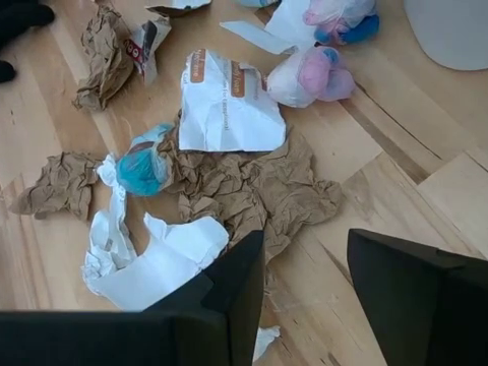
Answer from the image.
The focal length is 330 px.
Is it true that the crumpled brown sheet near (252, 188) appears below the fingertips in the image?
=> No.
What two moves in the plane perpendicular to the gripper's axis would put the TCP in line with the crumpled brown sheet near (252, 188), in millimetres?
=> 26 mm left / 28 mm down.
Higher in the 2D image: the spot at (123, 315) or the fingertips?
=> The fingertips.
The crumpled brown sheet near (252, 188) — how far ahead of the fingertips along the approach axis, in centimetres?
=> 12.3 cm.
